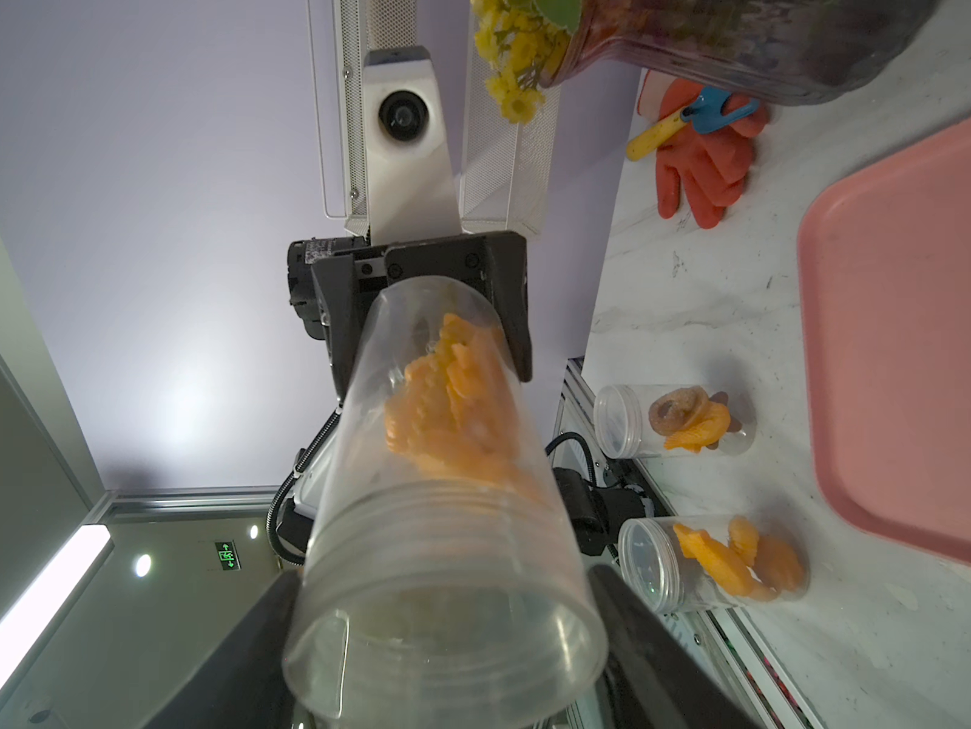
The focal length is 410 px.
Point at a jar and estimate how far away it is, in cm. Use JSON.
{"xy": [787, 51], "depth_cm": 25.9}
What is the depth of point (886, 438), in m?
0.262
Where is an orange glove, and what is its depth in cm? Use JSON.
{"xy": [702, 160], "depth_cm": 40.3}
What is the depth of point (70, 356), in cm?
71.5
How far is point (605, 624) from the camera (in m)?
0.079
